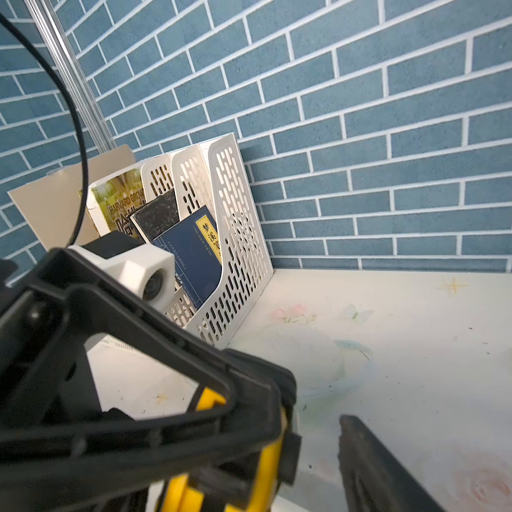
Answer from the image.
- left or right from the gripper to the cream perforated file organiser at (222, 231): left
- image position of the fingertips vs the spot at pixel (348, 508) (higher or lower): higher
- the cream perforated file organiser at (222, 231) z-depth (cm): 46.9
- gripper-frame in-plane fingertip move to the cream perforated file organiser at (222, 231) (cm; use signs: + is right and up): -2.8, -7.5
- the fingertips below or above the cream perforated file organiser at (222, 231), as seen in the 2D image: below
